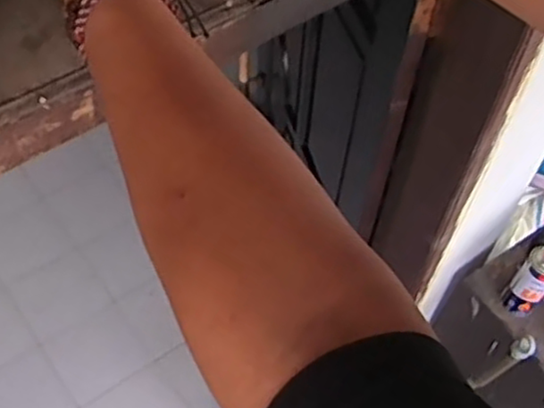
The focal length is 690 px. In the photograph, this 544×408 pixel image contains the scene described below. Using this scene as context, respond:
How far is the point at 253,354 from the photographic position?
0.231 m

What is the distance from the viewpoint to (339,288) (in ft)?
0.804

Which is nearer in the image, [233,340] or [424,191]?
[233,340]

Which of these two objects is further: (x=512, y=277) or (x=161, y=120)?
(x=512, y=277)

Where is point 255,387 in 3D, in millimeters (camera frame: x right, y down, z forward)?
(-5, 61, 228)

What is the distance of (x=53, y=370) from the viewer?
2.416 meters

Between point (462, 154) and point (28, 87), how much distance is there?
81.8 cm

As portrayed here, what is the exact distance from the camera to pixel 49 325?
2.426 m

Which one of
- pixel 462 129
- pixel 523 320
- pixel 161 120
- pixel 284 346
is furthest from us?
pixel 523 320

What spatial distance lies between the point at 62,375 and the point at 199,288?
2339 millimetres

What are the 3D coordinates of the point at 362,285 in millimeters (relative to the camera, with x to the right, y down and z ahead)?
(33, 30, 251)

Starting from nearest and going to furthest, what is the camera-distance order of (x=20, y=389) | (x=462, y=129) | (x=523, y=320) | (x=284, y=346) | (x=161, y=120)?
1. (x=284, y=346)
2. (x=161, y=120)
3. (x=462, y=129)
4. (x=523, y=320)
5. (x=20, y=389)

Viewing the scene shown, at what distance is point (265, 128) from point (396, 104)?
82.3cm

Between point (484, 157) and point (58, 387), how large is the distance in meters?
1.822

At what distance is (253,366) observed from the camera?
230 mm

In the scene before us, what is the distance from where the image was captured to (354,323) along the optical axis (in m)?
0.236

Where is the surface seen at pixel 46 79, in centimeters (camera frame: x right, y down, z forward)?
(-13.5, -7.5, 41.9)

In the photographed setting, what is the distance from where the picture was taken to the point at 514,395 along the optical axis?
61.21 inches

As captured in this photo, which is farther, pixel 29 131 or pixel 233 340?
pixel 29 131

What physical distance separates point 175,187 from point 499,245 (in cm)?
248.8

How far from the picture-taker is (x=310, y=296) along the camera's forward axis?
0.240 m

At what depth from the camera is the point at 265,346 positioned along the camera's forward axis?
0.232 m
